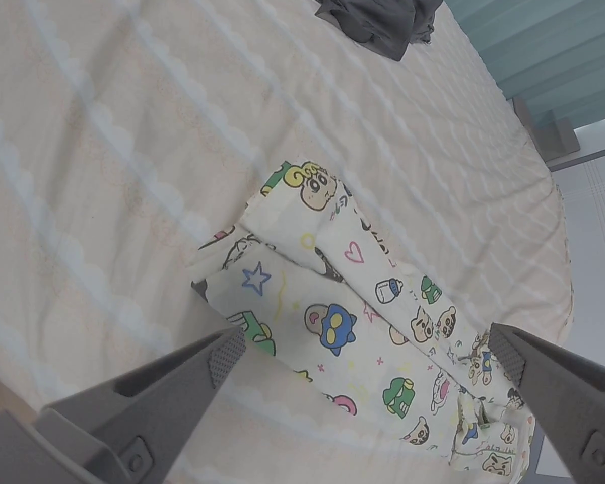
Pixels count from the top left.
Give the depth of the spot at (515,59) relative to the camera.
Approximately 863 mm.

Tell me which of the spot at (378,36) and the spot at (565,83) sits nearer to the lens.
The spot at (378,36).

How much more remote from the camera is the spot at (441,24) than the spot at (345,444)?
Approximately 349 mm.

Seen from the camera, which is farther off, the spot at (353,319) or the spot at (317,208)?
The spot at (353,319).

